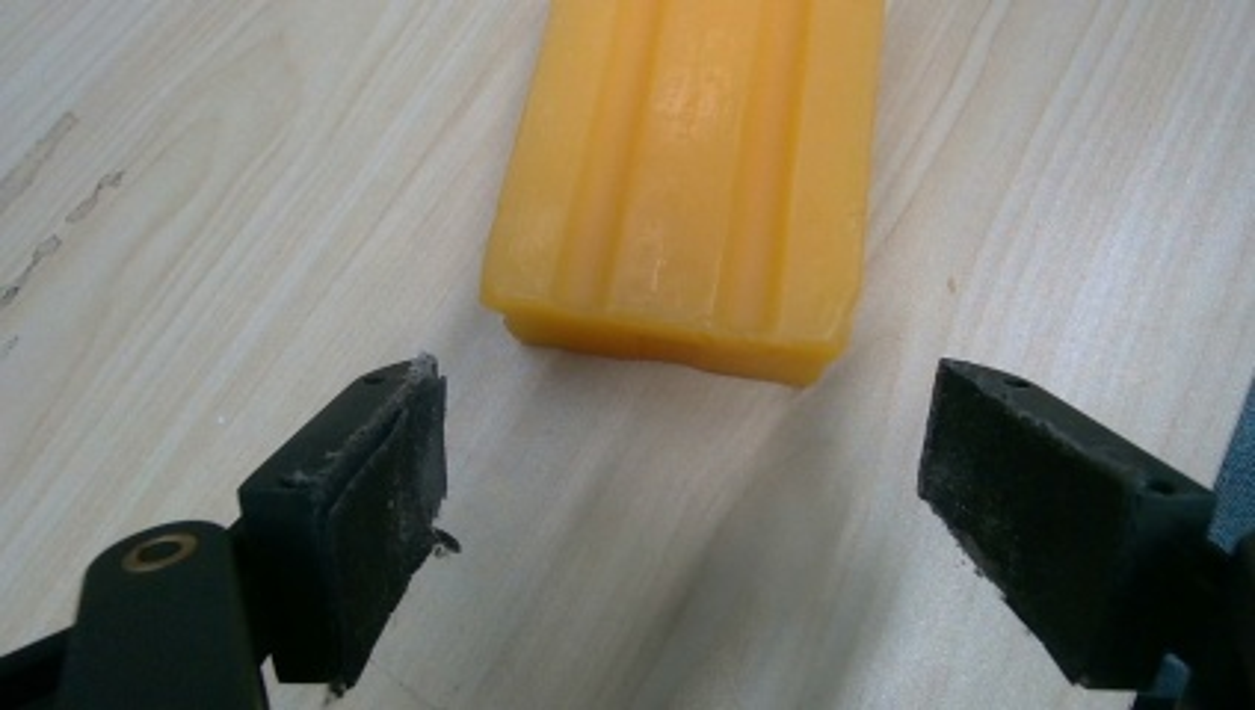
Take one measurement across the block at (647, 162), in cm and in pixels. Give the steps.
Actual span ≈ 6.9 cm
Edge pixels: (517, 142), (868, 198)
Span in pixels = √((868 - 517)² + (198 - 142)²) = 355 px
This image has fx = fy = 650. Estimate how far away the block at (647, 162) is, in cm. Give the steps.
Distance = focal length · actual span / span in pixels = 650 · 6.9 / 355 = 12.6 cm
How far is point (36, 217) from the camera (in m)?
0.171
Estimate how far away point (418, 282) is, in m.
0.157
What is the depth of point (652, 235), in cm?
12.1
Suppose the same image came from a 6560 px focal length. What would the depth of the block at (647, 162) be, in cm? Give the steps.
Distance = focal length · actual span / span in pixels = 6560 · 6.9 / 355 = 127.5 cm
